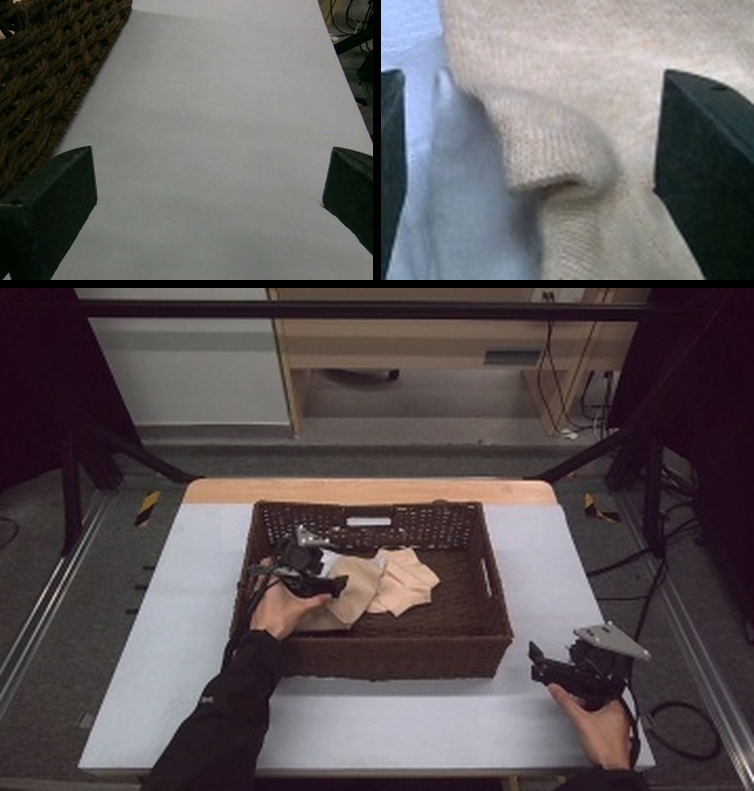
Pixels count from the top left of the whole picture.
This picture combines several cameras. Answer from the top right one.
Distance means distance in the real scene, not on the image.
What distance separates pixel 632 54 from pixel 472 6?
3.9 centimetres

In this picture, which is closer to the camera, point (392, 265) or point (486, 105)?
point (486, 105)

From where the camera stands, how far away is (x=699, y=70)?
145 millimetres

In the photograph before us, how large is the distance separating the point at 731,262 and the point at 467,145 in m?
0.056

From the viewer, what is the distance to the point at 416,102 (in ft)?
0.428

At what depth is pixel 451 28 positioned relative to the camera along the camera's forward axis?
0.391 feet

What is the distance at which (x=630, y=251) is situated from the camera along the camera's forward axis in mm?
95

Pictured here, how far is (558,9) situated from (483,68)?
2.6 cm

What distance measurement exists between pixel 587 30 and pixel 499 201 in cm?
4.4

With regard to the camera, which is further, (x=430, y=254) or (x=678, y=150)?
(x=430, y=254)

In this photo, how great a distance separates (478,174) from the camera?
117 mm

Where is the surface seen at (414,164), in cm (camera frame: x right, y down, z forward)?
(-3.2, 0.5, 11.7)

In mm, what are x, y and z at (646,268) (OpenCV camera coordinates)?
(12, 20, 95)

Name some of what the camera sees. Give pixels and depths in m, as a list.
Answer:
- beige sock (598, 30): 0.133 m

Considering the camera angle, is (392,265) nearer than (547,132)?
No

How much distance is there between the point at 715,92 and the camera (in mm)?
95

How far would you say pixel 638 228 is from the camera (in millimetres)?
98

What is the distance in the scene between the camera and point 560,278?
3.96 inches
